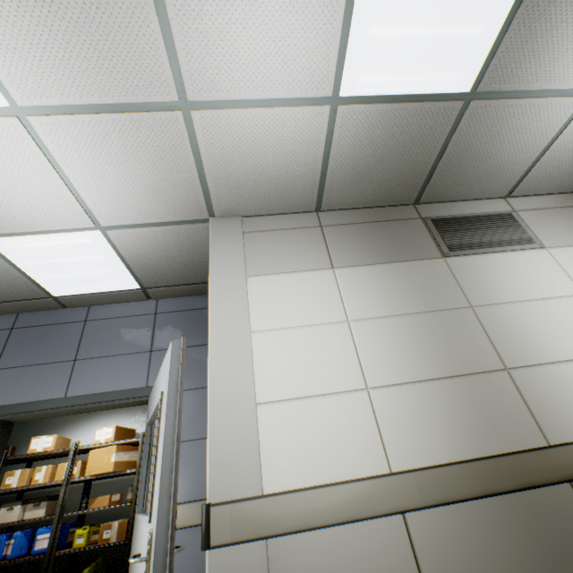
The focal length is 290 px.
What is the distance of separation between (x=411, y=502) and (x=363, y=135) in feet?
7.89

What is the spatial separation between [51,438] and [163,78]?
6624 millimetres

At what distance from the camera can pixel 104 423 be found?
621 centimetres

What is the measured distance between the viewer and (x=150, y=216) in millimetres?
2553

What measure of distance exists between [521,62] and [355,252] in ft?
5.45

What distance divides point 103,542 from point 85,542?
0.31 metres

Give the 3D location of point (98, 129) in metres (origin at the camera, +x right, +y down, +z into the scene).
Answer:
(-1.25, -1.05, 1.91)

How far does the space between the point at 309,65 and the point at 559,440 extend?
2.76 meters

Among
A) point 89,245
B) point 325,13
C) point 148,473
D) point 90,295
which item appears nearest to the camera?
point 325,13

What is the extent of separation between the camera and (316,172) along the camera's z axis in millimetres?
2414

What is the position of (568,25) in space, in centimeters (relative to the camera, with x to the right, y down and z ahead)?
(176, -163, 179)

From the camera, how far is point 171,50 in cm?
163

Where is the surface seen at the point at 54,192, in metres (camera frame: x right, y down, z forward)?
(-1.82, -0.73, 2.24)

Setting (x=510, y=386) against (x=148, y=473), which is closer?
(x=510, y=386)

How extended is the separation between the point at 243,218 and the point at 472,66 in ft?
6.61

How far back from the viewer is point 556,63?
6.43 ft

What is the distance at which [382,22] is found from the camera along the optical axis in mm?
1648

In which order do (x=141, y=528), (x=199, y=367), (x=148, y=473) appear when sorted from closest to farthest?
1. (x=141, y=528)
2. (x=148, y=473)
3. (x=199, y=367)

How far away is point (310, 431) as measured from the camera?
174 centimetres

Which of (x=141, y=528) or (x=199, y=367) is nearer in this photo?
(x=141, y=528)

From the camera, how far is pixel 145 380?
309 cm

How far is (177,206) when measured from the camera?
2506 mm

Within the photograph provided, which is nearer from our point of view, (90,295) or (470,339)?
(470,339)
